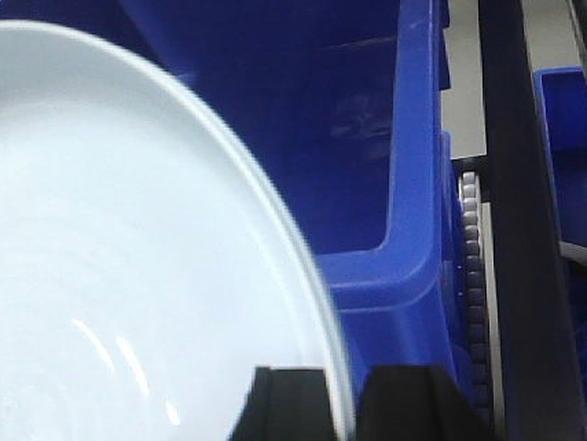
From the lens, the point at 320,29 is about 663 mm away.
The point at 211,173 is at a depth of 144 mm.
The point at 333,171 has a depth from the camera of 559 mm.
